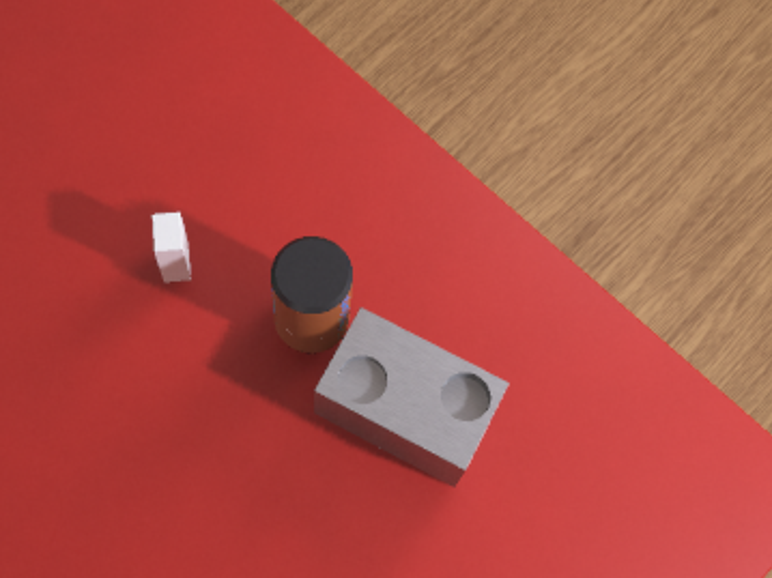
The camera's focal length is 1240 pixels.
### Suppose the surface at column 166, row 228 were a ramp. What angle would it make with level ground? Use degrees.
0

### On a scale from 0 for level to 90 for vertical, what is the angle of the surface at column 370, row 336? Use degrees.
0

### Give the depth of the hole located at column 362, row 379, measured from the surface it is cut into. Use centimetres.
1.1

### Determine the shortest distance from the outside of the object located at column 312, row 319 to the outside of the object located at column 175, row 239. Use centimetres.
8.1

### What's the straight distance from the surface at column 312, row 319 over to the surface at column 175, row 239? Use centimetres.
14.1

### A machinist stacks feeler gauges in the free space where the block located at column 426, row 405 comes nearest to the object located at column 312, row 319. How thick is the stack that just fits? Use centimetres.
0.9

